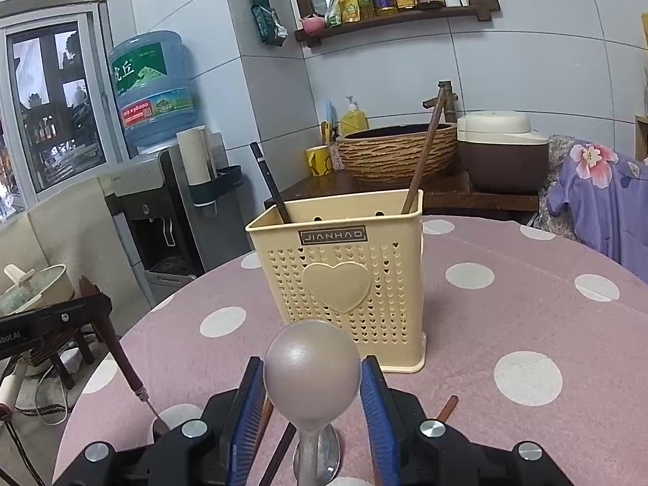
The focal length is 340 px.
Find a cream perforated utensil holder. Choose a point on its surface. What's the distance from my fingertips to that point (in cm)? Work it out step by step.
Where the fingertips would meet: pixel (315, 373), depth ≈ 12.9 cm
Cream perforated utensil holder: pixel (344, 264), depth ≈ 26.0 cm
Forward = object depth − fingertip depth = 26.0 − 12.9 = 13.1 cm
Right of the fingertips ≈ 2.4 cm
Down from the fingertips ≈ -5.0 cm
Total distance = √(forward² + right² + down²) = √(13.1² + 2.4² + (-5.0)²) = 14.2 cm
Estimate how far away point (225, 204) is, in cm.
110.8
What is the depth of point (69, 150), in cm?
93.0
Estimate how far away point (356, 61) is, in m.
1.07
